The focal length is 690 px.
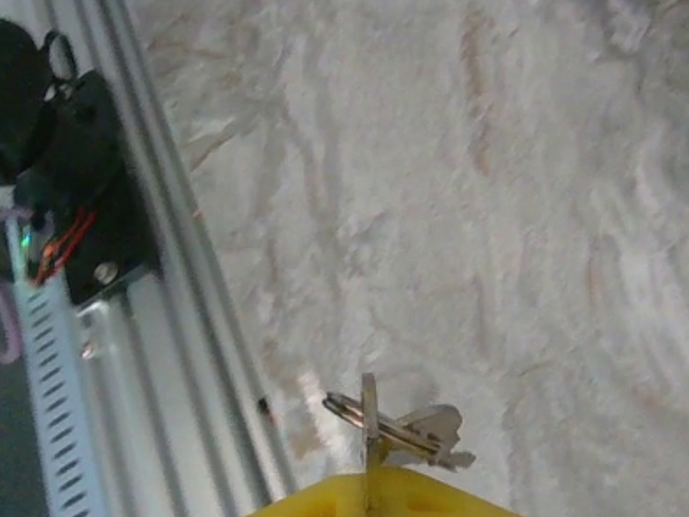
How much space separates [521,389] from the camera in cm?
33.0

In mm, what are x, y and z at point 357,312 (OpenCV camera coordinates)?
(8, 30, 383)

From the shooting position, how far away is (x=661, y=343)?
310mm

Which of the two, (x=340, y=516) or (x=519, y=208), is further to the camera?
(x=519, y=208)

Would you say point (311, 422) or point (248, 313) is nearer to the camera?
point (311, 422)

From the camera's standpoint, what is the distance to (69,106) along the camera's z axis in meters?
0.54

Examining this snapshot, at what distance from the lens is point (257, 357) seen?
401mm

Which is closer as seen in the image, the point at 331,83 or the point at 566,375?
the point at 566,375

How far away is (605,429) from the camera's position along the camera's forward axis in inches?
12.11

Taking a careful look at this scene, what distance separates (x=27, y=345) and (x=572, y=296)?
0.37 metres

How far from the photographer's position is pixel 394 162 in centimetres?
40.8

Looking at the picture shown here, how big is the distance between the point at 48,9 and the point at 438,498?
0.65 meters

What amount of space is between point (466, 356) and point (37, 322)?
31.3cm

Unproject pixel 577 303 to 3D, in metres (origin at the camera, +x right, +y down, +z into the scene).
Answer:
(0.114, 0.022, 0.333)

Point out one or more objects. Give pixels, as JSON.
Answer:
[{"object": "small metal key", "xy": [398, 429]}]

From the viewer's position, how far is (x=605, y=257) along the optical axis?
335 mm

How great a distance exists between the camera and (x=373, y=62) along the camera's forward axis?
0.44 meters

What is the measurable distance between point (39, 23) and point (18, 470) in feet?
1.28
